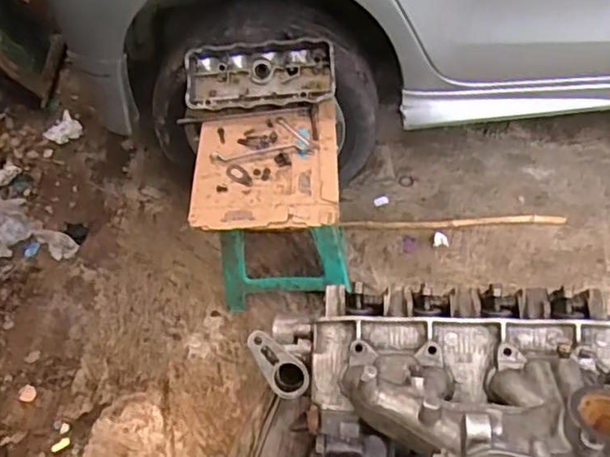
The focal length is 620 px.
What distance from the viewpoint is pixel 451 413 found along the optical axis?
524mm

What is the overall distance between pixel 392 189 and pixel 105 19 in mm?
869

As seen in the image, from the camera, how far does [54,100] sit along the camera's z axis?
1918mm

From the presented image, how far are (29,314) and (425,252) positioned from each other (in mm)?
1022

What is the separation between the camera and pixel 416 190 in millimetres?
1754

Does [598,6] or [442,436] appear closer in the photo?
[442,436]

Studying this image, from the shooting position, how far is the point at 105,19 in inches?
51.86

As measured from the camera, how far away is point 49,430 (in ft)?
4.53

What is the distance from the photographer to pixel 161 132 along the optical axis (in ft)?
5.08

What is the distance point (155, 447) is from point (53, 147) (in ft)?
3.17

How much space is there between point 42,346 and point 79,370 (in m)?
0.12

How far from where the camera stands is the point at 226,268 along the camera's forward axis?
1.46m

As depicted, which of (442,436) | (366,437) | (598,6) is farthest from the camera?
(598,6)

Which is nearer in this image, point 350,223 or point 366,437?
point 366,437

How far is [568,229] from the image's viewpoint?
1.64 m

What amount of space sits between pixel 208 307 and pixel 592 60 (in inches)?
41.91

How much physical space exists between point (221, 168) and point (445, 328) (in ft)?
2.37

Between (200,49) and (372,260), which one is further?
(372,260)

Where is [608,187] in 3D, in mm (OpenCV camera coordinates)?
(836, -113, 1722)

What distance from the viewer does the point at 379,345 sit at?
2.081 ft

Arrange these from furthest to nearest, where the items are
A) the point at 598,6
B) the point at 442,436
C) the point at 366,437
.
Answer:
the point at 598,6 → the point at 366,437 → the point at 442,436

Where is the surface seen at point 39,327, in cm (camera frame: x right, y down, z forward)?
(-65.7, 24.5, 152.1)

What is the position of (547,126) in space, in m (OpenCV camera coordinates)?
(0.735, -0.310, 1.892)
